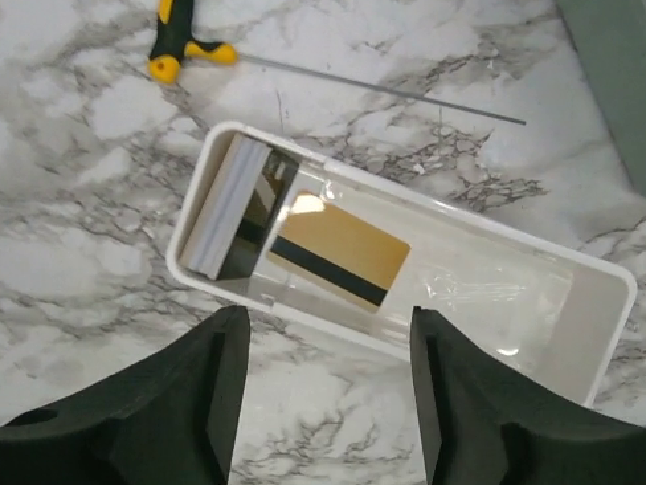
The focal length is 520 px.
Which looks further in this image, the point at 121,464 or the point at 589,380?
the point at 589,380

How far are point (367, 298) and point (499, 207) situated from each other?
113mm

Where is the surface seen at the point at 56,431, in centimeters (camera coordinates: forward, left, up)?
(6.4, 3.2, -2.3)

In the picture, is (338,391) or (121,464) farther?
(338,391)

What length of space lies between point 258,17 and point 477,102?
16.0cm

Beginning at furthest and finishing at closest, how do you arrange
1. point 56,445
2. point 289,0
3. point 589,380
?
point 289,0
point 589,380
point 56,445

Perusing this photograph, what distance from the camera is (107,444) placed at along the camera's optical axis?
0.225 feet

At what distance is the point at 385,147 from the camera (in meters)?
0.359

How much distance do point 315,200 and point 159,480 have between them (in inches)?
11.11

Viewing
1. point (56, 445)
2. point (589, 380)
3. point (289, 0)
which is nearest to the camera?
point (56, 445)

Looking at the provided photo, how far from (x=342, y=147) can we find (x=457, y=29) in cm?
11.3

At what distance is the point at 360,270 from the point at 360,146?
8.6 centimetres

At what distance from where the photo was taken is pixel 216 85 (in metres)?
0.360

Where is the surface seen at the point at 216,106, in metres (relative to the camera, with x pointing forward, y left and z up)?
(0.361, 0.072, 0.092)

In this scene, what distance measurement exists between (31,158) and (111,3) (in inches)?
4.68

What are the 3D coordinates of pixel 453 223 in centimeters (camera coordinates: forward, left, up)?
(35.6, -9.1, 1.3)

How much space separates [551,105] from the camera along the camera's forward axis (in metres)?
0.354

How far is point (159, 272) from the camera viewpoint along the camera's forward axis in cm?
36.9

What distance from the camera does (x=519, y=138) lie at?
1.167ft

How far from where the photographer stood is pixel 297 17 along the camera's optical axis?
35.6 cm

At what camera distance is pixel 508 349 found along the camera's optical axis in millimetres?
364

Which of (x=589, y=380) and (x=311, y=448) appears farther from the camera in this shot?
(x=311, y=448)

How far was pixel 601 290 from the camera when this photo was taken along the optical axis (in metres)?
0.335
